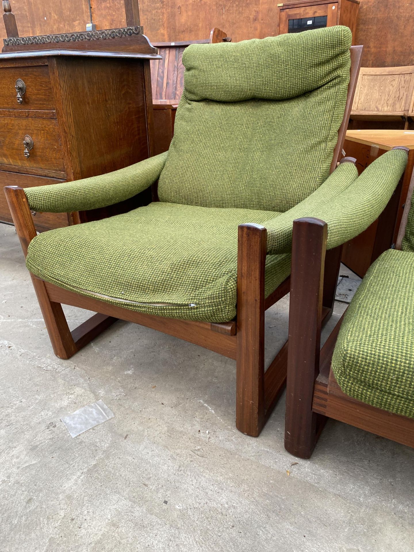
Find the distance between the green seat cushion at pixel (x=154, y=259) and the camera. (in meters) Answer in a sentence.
I'd estimate 1.22 m.
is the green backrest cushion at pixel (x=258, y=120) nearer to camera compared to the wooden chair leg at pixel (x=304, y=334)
no
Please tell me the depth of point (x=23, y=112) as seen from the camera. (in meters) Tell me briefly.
Close to 1.73 m.
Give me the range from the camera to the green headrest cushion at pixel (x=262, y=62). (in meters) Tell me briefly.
Roughly 1.60 m from the viewpoint.
